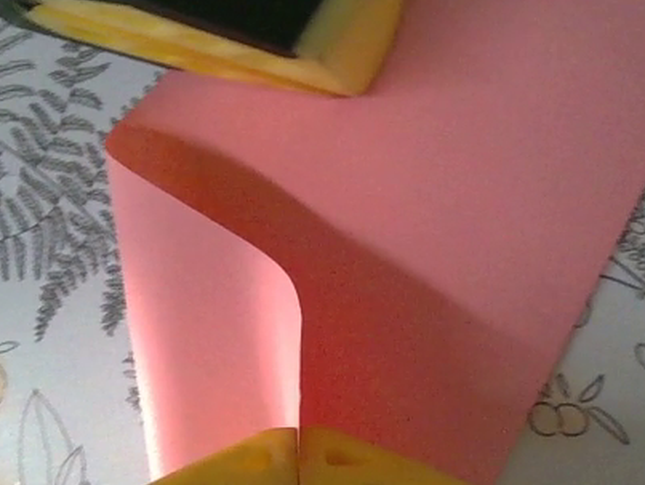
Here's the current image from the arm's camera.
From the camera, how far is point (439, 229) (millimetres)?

112 mm

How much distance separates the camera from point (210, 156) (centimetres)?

12.9 cm

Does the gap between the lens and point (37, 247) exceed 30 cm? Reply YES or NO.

NO

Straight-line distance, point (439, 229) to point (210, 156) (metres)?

0.050 m

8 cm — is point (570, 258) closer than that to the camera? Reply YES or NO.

NO

